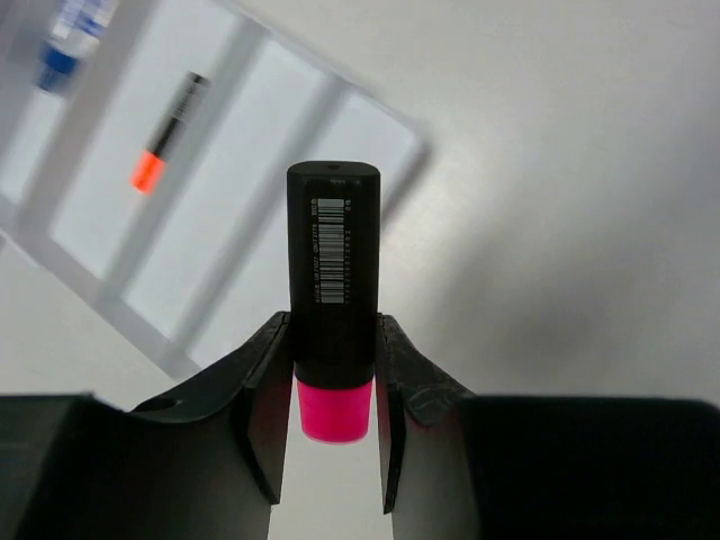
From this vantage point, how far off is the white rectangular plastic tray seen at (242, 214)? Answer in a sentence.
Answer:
Relative to the camera, the white rectangular plastic tray seen at (242, 214) sits at a depth of 35.5 centimetres.
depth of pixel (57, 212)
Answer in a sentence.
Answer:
In this image, the depth of pixel (57, 212) is roughly 41.1 centimetres.
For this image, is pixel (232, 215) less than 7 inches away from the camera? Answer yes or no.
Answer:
No
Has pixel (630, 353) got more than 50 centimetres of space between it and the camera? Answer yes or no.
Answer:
No
